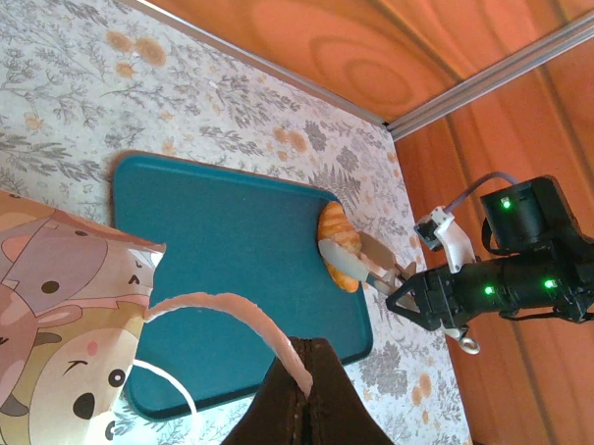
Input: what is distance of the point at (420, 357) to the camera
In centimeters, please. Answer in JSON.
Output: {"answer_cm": 69.9}
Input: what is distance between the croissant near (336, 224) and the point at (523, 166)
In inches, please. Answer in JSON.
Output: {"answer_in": 17.9}
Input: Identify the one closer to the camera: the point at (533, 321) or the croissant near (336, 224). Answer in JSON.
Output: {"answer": "croissant near (336, 224)"}
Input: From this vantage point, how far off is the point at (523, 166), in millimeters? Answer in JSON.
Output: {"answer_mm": 769}
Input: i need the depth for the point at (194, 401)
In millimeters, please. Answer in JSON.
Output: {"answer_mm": 377}
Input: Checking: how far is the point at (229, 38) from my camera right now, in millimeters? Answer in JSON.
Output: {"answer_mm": 626}
